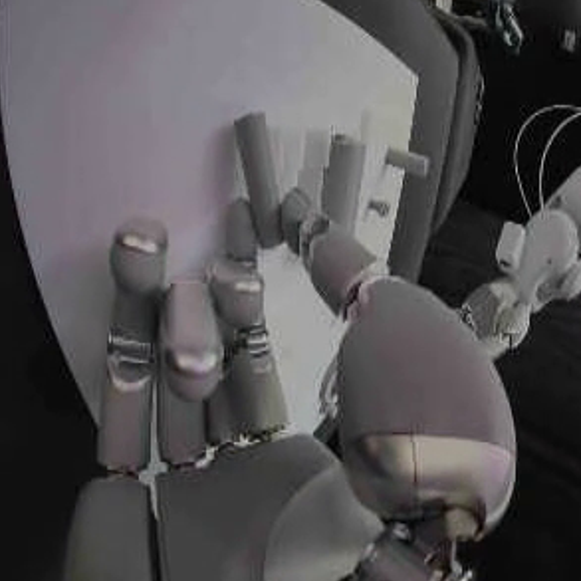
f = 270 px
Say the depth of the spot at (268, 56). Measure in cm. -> 11.9 centimeters
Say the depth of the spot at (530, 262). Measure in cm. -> 28.0 centimeters
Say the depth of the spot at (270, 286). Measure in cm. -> 18.2 centimeters
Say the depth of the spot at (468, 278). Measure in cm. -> 150.2 centimeters
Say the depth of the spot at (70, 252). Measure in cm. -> 8.1 centimeters
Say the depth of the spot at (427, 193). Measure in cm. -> 53.0 centimeters
